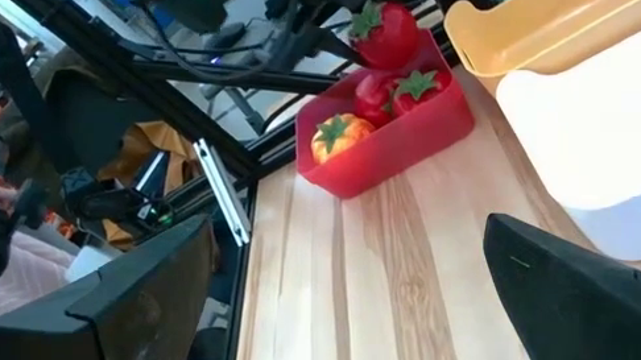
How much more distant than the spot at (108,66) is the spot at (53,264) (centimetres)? My estimate is 124.2 centimeters.
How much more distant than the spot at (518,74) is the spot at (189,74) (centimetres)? My estimate is 17.6 centimeters.
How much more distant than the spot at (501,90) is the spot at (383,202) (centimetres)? My estimate is 13.1 centimeters.
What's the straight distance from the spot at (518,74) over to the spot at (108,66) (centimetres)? They're about 42.4 centimeters apart.
